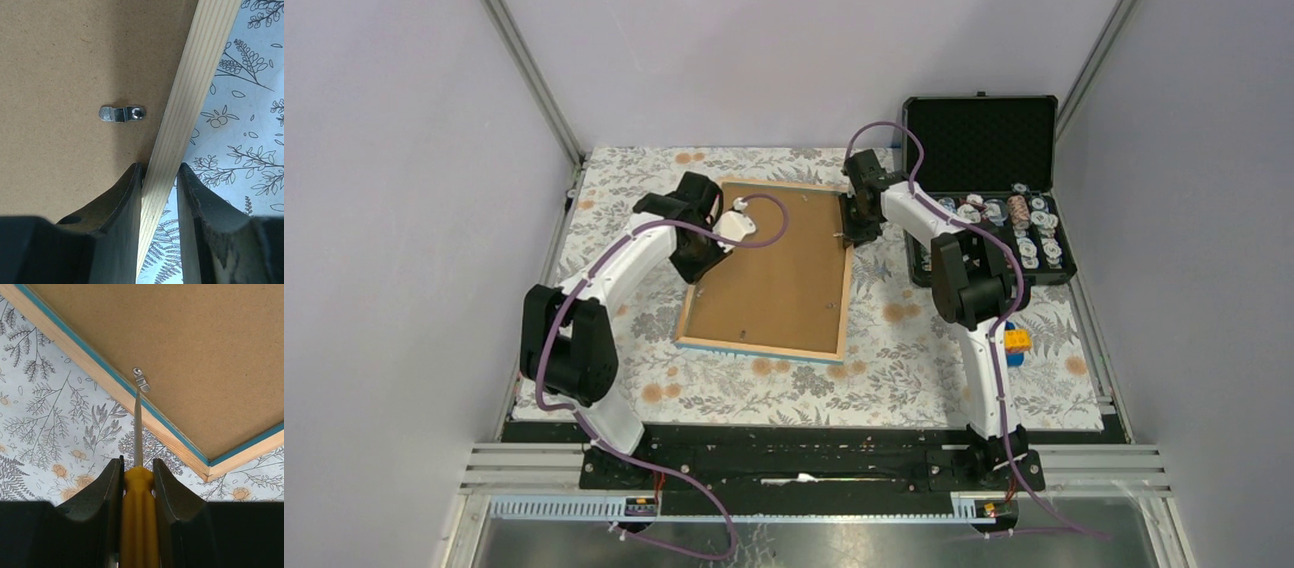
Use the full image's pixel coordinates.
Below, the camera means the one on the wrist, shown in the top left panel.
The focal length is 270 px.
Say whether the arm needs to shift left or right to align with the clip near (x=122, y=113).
left
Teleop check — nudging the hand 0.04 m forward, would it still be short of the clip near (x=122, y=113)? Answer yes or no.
no
